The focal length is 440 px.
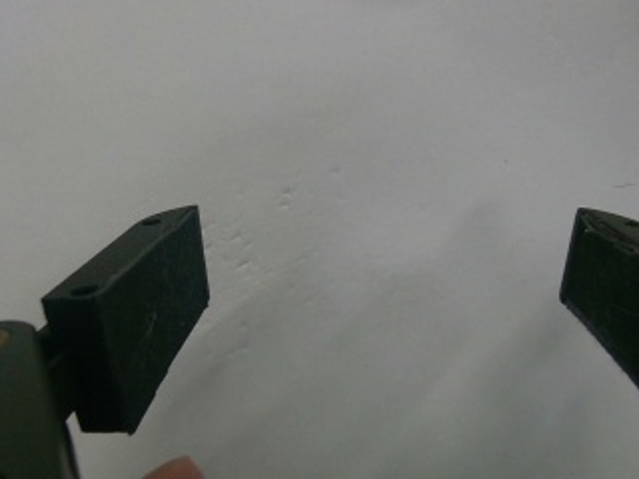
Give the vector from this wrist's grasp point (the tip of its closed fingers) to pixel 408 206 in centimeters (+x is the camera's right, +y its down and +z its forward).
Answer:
(1.4, -0.6, 2.8)

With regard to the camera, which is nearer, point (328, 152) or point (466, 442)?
point (466, 442)

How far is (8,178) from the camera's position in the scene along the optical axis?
147mm

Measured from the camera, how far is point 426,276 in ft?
0.411

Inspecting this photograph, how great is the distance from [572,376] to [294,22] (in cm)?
15.4

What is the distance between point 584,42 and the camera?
6.17 inches

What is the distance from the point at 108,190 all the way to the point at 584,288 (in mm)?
137

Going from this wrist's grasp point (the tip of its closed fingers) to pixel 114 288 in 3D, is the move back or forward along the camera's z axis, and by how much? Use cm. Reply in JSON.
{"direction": "back", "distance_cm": 3.7}

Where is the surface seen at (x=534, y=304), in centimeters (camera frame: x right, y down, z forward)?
(6.2, 1.9, 12.0)

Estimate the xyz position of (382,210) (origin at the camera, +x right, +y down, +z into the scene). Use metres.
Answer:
(0.020, -0.009, 0.135)

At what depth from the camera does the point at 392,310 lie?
12.2cm

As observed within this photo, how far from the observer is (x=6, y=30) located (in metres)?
0.173

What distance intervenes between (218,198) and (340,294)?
0.163ft

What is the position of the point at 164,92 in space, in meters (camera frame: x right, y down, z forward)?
(-0.054, -0.052, 0.158)

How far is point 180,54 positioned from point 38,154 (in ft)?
0.194

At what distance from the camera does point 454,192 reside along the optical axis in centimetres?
13.5

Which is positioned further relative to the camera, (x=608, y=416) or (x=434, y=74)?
(x=434, y=74)

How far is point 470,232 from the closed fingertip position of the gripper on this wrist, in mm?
39

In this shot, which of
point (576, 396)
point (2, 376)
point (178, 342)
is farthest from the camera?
point (576, 396)

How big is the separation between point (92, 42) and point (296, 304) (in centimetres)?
12.8

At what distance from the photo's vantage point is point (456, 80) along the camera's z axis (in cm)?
15.3

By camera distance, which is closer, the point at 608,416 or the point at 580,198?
the point at 608,416

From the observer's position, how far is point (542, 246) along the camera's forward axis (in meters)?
0.126

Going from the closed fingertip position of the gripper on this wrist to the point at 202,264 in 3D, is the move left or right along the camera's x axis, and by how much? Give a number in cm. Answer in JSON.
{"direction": "left", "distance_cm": 4.0}

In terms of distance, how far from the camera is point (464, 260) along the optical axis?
0.126 m

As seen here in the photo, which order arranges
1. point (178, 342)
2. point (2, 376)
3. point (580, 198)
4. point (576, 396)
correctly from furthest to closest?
point (580, 198) → point (576, 396) → point (178, 342) → point (2, 376)

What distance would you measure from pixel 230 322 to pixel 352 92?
0.089 meters
